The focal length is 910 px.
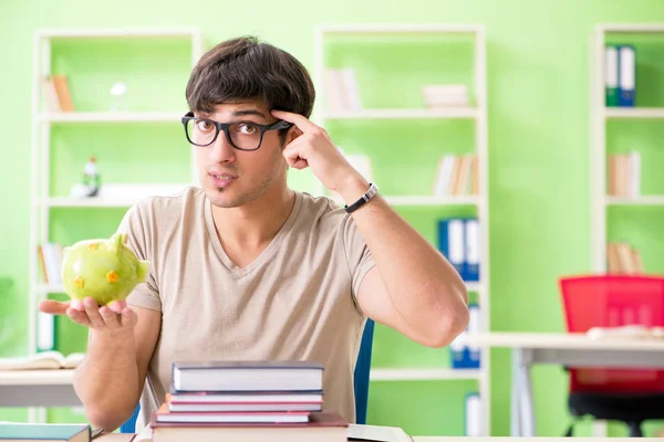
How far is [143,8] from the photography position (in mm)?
4766

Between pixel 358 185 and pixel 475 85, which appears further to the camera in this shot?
pixel 475 85

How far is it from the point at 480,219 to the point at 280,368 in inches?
136

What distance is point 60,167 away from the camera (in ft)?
15.6

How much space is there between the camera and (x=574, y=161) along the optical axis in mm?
4809

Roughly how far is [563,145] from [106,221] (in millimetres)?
2431

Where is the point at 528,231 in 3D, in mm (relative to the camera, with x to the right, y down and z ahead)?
(1039, 56, 4820)

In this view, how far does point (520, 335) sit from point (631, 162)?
1423mm

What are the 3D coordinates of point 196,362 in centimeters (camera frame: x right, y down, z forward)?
(-18, 19, 121)

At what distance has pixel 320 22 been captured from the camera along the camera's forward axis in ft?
15.7

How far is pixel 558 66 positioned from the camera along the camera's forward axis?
4797 millimetres

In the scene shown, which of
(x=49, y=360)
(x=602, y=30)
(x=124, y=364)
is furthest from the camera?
(x=602, y=30)

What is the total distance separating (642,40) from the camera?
483 cm

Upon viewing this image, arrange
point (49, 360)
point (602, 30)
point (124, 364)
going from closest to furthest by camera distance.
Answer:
point (124, 364) → point (49, 360) → point (602, 30)

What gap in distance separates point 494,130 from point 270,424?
386 cm

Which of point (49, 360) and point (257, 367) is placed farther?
point (49, 360)

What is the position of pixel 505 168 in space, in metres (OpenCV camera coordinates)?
(0.92, -0.28, 4.82)

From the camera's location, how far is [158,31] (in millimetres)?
4523

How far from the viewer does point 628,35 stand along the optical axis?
4.82 meters

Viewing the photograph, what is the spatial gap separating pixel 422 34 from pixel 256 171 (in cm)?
328

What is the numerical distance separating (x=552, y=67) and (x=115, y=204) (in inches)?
93.1

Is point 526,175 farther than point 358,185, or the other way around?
point 526,175

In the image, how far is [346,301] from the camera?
175cm
